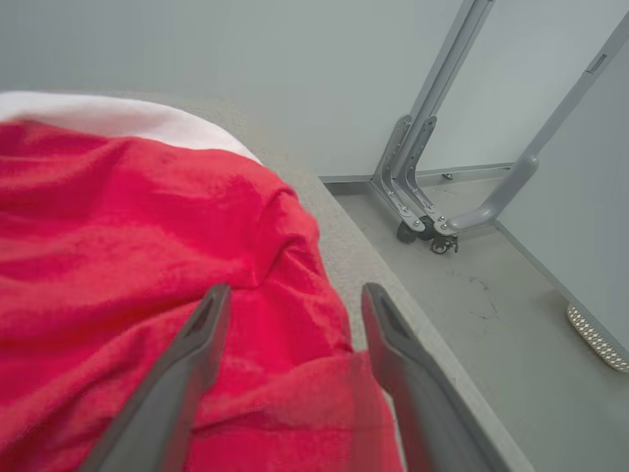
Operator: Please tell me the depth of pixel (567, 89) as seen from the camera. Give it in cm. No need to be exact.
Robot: It's about 97 centimetres away.
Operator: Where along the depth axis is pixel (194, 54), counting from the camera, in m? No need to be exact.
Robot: It's 0.51 metres away.
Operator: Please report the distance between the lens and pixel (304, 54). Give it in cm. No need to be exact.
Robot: Approximately 59 centimetres.
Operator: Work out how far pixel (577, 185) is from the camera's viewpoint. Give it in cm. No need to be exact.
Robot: Depth: 66 centimetres.
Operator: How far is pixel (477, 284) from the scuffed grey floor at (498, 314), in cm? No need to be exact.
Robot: approx 8 centimetres
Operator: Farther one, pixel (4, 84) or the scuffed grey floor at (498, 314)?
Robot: The farther one is the scuffed grey floor at (498, 314).
